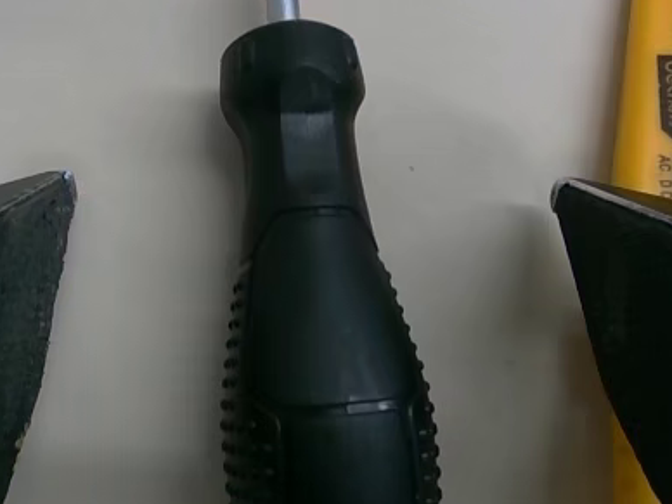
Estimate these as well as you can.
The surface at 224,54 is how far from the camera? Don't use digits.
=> Ten centimetres.
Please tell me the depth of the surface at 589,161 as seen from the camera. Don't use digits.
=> Eleven centimetres.
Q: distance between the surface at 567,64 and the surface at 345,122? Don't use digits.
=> Five centimetres.
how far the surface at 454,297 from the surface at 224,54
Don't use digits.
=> Five centimetres.
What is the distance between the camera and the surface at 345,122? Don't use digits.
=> Nine centimetres.
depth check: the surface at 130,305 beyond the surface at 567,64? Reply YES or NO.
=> NO.
